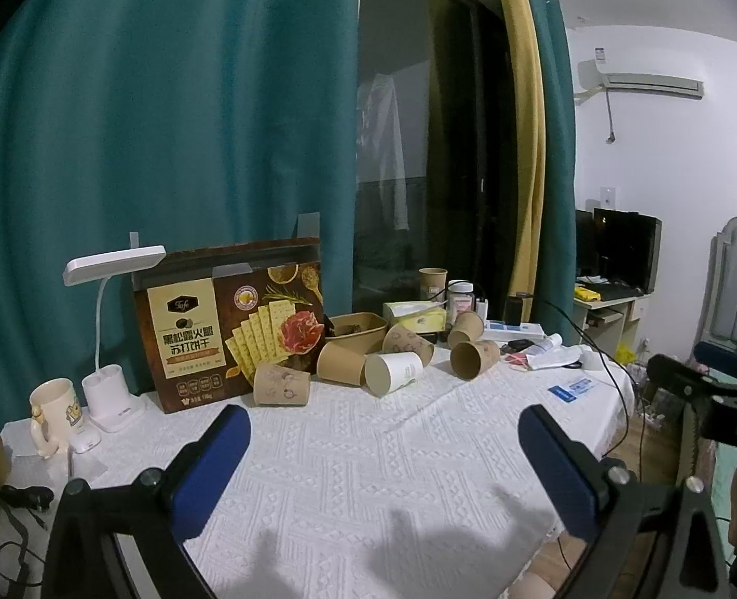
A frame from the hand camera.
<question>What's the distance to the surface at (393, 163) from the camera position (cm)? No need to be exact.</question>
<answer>Roughly 149 cm from the viewpoint.</answer>
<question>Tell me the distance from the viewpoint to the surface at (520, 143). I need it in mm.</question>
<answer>989 mm, roughly.</answer>
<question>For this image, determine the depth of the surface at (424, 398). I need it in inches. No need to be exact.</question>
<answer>It's about 20 in away.</answer>
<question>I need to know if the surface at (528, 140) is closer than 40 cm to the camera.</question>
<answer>no</answer>
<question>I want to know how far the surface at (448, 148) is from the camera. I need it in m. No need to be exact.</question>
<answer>Maybe 1.28 m.</answer>
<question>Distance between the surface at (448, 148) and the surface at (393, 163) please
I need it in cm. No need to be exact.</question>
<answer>It's about 32 cm.</answer>
